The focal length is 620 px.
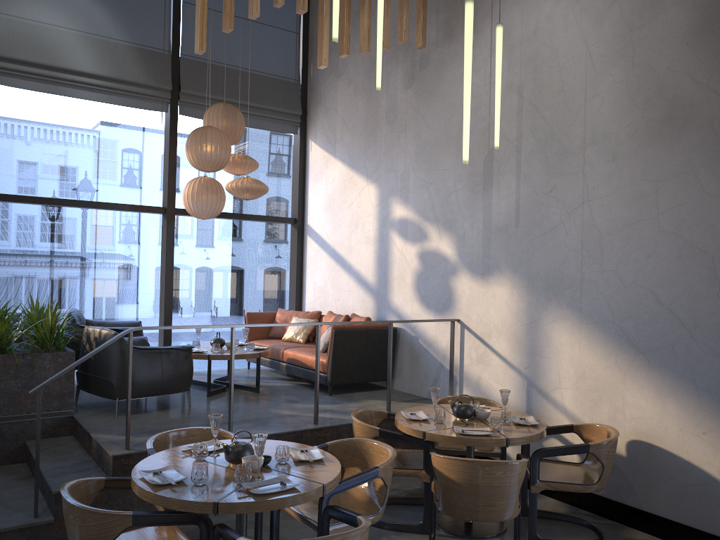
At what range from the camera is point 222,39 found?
8.04 metres

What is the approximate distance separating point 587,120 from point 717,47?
40.8 inches

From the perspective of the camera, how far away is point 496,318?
572 centimetres

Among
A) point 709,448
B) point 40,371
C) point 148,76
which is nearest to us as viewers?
point 709,448

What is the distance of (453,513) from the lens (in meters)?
3.67

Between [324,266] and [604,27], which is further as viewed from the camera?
[324,266]

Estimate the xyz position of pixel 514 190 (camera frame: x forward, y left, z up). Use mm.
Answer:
(5585, -1382, 709)

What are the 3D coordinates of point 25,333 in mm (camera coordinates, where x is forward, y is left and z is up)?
(5297, 2840, -541)

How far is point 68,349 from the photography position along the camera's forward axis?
552cm

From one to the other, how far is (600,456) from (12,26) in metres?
7.04

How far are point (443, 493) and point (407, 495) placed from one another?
154 cm

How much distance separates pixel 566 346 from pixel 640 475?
3.59ft

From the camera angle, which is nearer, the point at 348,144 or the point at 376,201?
the point at 376,201

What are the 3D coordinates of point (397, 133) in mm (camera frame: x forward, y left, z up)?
(7012, -423, 1538)

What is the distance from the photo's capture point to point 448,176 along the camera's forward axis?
630 cm

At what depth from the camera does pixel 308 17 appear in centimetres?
873

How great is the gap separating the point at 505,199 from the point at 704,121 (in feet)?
5.90

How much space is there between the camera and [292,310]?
822 cm

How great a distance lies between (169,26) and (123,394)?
4.70 meters

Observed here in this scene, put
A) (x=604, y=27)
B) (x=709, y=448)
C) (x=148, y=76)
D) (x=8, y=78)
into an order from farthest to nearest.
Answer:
(x=148, y=76)
(x=8, y=78)
(x=604, y=27)
(x=709, y=448)

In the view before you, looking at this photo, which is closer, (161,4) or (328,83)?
(161,4)

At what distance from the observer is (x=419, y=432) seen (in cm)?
424

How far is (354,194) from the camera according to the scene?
7.69m
